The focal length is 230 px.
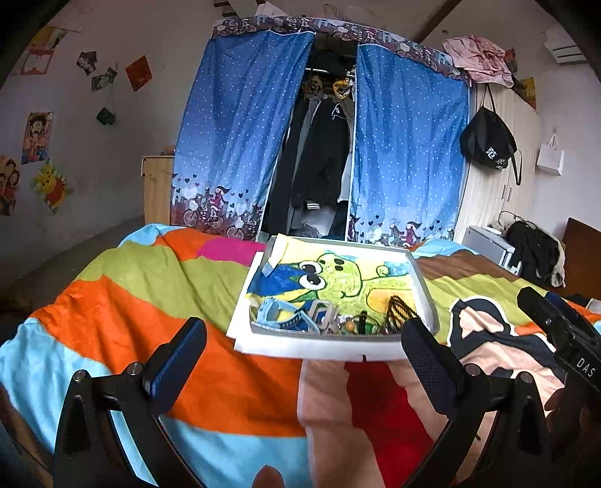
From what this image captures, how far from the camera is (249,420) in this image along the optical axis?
0.744 feet

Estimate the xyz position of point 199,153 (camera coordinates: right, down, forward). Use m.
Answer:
(-0.567, -0.549, 1.100)

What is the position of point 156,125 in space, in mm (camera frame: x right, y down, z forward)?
(-1591, -1400, 1861)

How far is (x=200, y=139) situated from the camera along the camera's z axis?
106.9 centimetres

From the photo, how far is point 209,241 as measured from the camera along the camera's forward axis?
0.63m

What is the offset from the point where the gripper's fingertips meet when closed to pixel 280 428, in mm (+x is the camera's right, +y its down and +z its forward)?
(-27, 185, 97)

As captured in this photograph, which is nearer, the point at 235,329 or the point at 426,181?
the point at 235,329

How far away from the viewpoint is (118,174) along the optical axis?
1593 millimetres

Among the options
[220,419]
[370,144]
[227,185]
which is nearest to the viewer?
[220,419]

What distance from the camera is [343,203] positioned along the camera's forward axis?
1.35 meters

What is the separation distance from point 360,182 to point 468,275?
70.8 centimetres

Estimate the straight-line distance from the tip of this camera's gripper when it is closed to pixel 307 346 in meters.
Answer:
0.26

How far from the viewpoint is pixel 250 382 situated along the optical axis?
0.29 m

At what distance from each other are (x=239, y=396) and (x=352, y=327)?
0.21m

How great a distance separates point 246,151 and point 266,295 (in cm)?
89.6

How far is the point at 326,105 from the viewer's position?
3.363 ft

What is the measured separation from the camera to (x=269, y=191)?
1158mm

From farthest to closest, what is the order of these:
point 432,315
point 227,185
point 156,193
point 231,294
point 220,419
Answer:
1. point 156,193
2. point 227,185
3. point 231,294
4. point 432,315
5. point 220,419

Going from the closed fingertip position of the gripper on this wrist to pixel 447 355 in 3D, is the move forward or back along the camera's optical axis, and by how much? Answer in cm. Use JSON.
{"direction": "back", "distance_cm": 6.0}

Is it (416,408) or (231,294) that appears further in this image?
(231,294)

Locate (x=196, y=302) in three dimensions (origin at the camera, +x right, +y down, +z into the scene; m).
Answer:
(-0.207, 0.098, 0.413)

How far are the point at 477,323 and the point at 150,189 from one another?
1892mm

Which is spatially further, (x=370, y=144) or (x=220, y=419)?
(x=370, y=144)

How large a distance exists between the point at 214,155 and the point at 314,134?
21.41 inches

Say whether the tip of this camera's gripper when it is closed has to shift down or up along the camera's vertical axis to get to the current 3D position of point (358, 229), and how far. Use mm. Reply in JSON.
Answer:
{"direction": "up", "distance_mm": 159}

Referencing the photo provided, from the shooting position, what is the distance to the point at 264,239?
50.61 inches

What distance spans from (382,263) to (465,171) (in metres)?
1.04
